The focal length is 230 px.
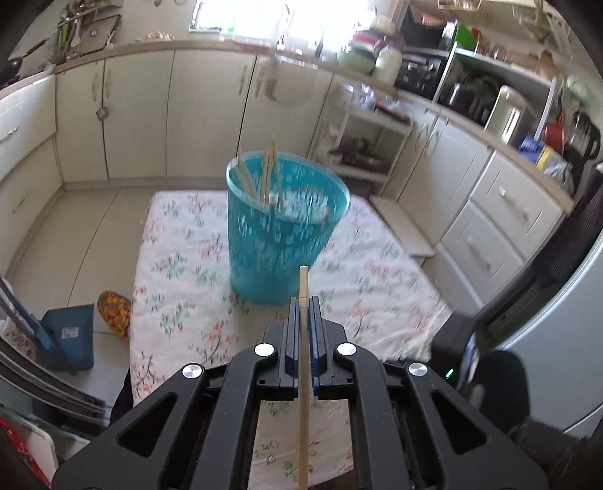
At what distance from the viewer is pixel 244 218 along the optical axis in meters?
0.206

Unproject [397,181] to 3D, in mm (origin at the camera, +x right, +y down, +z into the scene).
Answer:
(489, -319, 1058)

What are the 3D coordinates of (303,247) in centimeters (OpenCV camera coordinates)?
(0.3, 0.2, 22.1)

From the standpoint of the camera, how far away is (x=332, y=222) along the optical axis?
21.1cm

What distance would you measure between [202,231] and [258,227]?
0.654 feet

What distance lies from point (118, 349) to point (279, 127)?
1131 millimetres

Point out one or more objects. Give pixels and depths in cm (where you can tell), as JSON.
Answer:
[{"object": "teal cut-out basket", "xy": [283, 234], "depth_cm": 20.3}, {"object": "wooden chopstick", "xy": [303, 339]}, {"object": "slipper", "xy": [115, 309], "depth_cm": 47.6}, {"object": "dustpan", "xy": [68, 332]}, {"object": "floral tablecloth", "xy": [181, 271], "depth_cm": 29.3}]

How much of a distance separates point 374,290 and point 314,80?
34.32 inches

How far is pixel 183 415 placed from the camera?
43 millimetres

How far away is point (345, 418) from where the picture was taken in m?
0.204

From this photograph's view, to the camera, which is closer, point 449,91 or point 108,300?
point 108,300

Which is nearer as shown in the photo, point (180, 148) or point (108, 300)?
point (108, 300)

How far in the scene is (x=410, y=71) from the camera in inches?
40.22

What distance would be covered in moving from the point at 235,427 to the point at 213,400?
0.071 ft

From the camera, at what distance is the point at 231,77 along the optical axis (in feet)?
2.588

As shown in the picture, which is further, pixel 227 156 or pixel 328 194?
pixel 227 156

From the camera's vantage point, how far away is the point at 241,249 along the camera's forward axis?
237 mm

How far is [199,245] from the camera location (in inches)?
13.28
